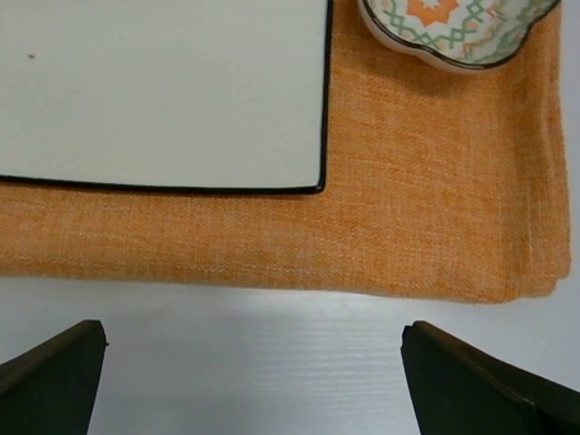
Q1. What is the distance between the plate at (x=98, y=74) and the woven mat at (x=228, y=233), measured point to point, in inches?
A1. Around 3.9 in.

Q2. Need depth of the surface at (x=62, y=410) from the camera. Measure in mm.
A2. Around 111 mm.

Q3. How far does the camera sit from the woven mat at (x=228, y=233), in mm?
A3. Around 236 mm.

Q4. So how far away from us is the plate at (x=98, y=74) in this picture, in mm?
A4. Around 241 mm.

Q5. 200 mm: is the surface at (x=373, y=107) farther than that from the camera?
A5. Yes.

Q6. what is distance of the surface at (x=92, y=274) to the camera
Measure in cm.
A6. Around 22.8 cm.

